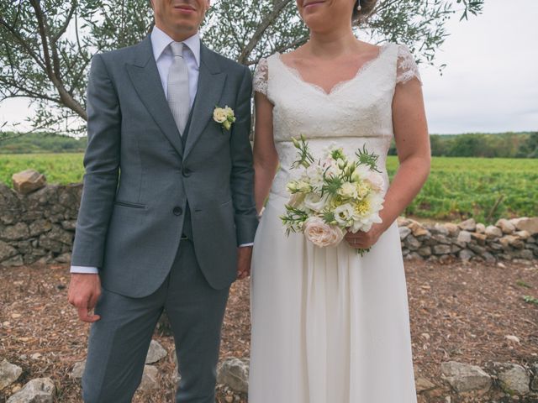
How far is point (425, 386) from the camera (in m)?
3.31
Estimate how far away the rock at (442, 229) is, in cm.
675.8
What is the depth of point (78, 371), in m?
3.12
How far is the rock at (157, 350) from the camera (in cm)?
341.6
